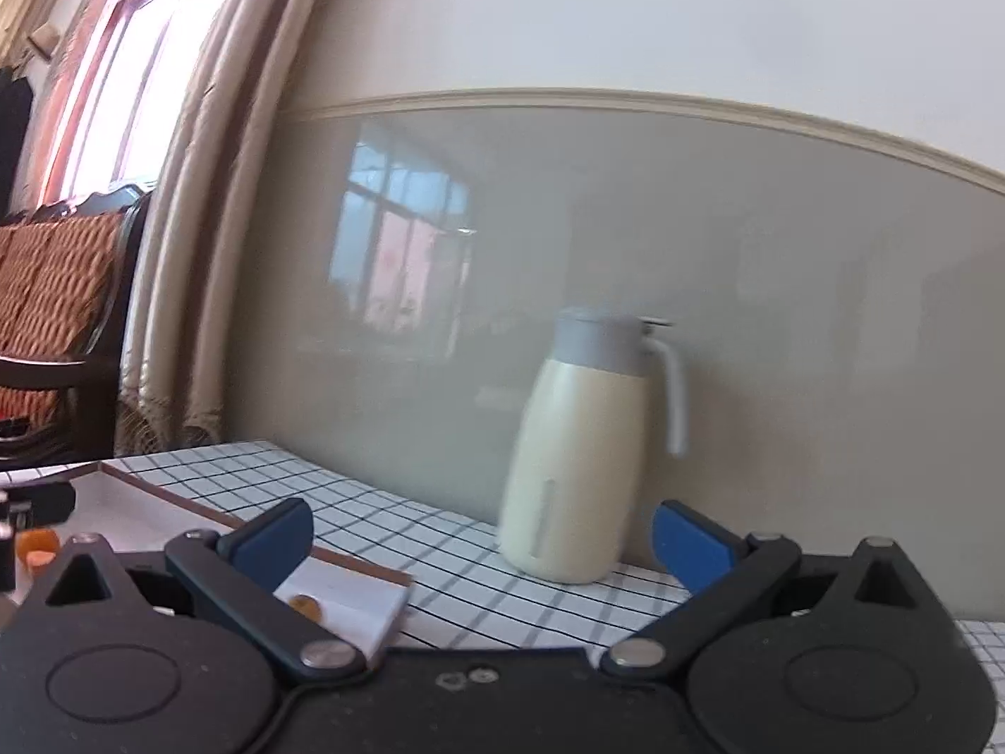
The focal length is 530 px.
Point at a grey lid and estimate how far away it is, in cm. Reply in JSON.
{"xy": [604, 341], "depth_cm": 48.7}
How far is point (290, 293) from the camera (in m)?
0.776
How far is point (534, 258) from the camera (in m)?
0.630
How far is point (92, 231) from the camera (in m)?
0.835
